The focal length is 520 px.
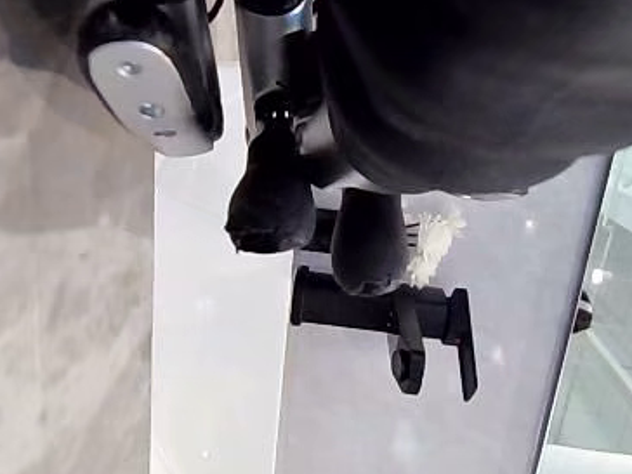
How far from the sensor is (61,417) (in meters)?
0.09

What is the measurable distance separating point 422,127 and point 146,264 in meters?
0.08

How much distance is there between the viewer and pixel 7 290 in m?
0.07

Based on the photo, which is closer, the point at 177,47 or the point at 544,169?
the point at 544,169

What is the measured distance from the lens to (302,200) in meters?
0.10

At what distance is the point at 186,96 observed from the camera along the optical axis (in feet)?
0.31

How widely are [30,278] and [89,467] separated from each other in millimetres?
45

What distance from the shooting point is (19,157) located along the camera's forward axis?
74mm

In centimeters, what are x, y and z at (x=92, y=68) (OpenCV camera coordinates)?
(-3.6, -2.7, 8.4)

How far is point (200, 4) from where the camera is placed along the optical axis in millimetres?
86

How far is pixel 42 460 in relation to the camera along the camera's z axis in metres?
0.09

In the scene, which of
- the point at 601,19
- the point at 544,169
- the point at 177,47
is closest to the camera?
the point at 601,19

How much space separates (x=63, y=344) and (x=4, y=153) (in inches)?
1.36

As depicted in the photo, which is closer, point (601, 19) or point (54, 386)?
point (601, 19)

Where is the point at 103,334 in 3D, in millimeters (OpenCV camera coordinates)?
(-40, 18, 103)

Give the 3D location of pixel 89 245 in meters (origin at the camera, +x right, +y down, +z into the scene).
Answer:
(-0.039, 0.001, 0.094)

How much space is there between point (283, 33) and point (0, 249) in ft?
0.21

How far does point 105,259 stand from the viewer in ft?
0.33

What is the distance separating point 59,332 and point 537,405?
646 millimetres

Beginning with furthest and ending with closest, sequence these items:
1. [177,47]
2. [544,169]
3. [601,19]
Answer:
[177,47], [544,169], [601,19]

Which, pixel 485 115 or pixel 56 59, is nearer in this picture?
pixel 485 115

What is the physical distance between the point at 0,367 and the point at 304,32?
7.6 cm

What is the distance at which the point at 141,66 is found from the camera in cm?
8.6
